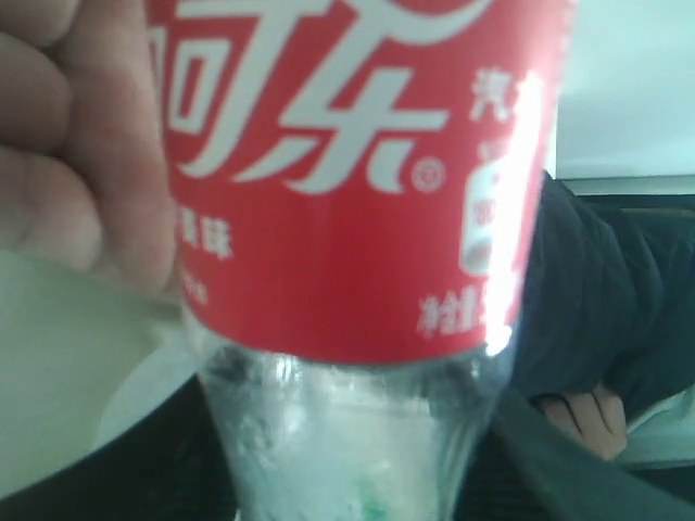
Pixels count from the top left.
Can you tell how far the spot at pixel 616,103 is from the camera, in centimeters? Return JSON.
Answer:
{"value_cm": 67.0}
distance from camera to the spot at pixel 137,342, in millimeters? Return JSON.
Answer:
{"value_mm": 192}
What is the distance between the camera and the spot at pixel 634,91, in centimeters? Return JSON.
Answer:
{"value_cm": 63.4}
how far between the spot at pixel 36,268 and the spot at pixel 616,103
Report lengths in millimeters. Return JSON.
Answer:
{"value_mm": 687}
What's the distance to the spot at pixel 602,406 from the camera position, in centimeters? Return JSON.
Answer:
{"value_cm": 49.4}
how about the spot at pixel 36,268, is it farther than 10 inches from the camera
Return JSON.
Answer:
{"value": false}
